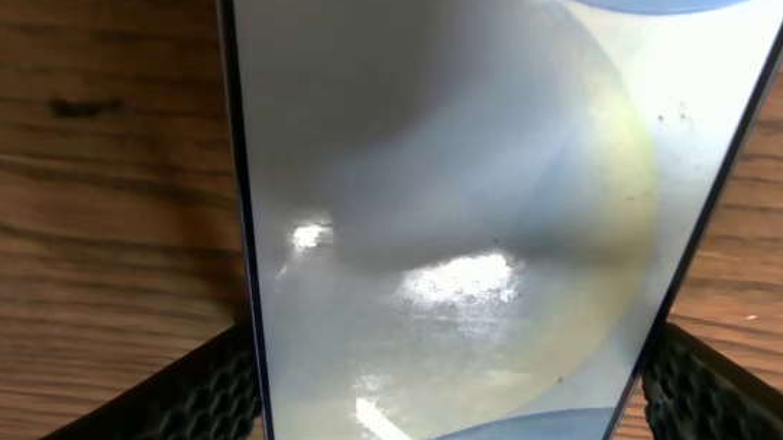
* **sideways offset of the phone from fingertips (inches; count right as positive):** 0.4
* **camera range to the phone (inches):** 2.6
